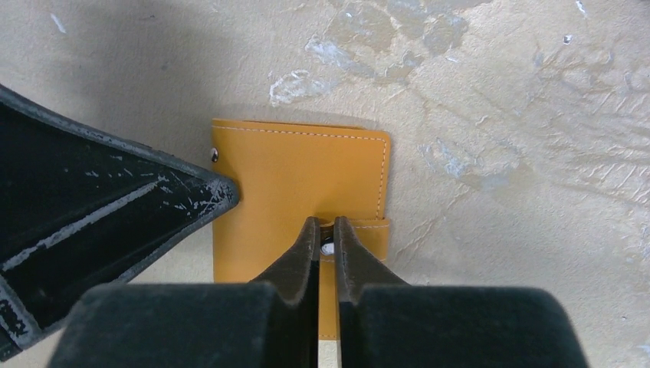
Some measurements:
Tell me the distance between the camera and the spot at pixel <487, 25>. Measure in inches. Leave out the unit.
5.6
What's nearer the camera in this picture, the spot at pixel <189, 349> or the spot at pixel <143, 190>?
spot at pixel <189, 349>
Would you say the spot at pixel <584, 339> sits under 4 in away from the camera? Yes or no?
no
